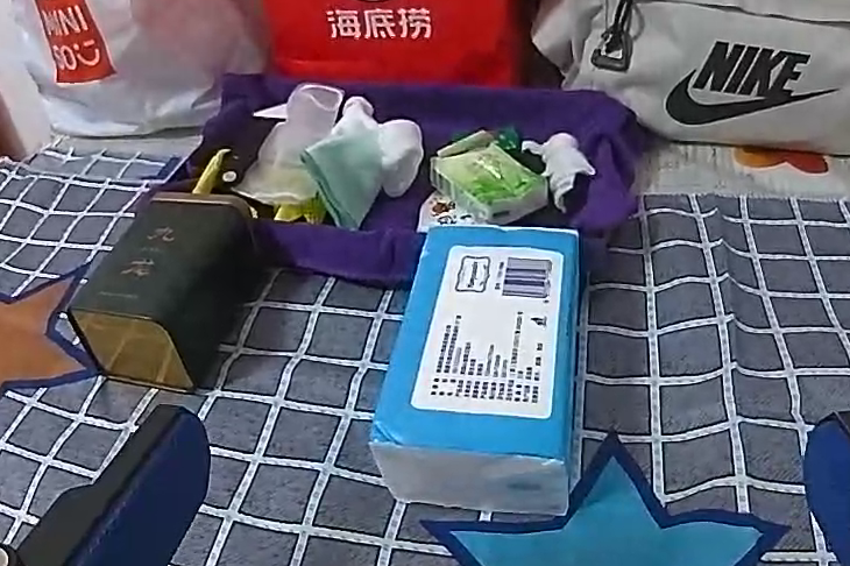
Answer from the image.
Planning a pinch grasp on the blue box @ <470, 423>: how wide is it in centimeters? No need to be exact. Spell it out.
Nine centimetres
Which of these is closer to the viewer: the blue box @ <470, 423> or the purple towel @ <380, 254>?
The blue box
